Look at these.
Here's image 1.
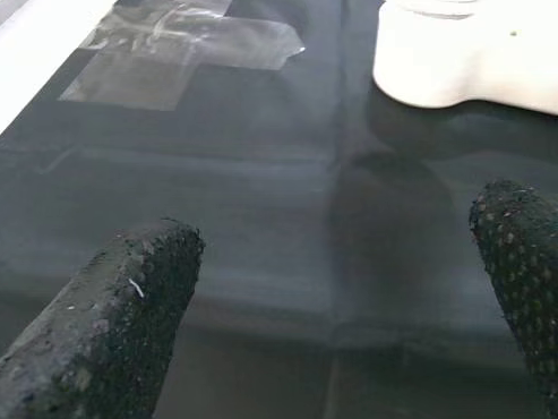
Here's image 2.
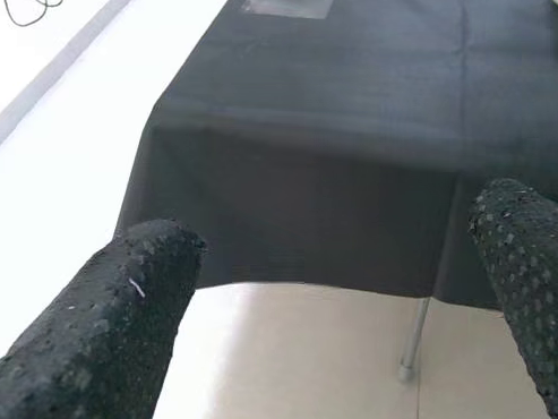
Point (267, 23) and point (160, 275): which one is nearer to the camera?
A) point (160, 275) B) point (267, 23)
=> A
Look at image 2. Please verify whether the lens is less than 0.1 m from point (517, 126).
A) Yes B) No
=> B
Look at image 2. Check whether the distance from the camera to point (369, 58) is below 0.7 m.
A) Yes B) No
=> A
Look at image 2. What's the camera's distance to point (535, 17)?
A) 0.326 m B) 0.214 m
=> A
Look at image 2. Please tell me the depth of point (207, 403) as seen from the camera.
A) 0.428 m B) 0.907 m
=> B
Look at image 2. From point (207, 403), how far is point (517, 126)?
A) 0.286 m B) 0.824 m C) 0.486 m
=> B
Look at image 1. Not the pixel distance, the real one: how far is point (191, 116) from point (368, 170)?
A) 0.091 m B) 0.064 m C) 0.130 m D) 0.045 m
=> A
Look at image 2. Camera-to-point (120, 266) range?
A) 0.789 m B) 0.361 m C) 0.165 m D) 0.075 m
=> D
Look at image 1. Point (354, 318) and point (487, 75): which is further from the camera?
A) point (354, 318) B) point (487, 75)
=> B
